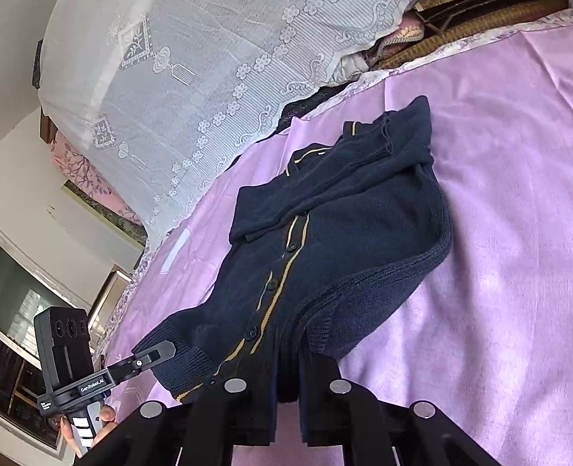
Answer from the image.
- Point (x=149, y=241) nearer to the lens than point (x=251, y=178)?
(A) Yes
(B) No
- B
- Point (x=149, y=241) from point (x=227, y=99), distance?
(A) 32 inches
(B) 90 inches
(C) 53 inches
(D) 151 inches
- A
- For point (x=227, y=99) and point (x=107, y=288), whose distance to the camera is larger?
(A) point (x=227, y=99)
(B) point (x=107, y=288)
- B
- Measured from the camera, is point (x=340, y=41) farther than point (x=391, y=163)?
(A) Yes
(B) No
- A
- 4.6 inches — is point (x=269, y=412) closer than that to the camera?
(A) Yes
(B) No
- A
